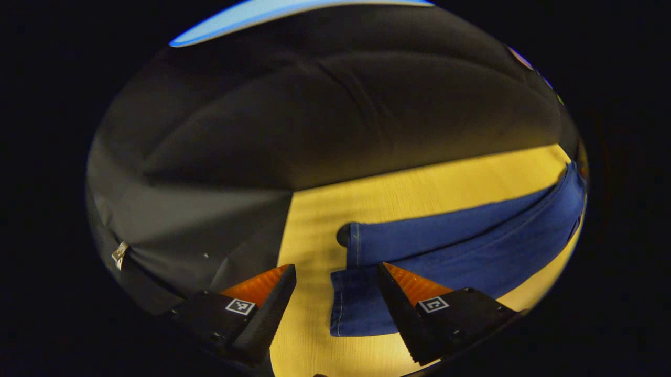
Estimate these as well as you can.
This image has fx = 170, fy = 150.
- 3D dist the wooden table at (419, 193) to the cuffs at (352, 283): 0.227 m
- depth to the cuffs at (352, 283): 0.217 m
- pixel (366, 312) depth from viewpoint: 0.175 m
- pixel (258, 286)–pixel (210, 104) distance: 0.211 m
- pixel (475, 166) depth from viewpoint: 0.296 m
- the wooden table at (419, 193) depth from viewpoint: 0.306 m
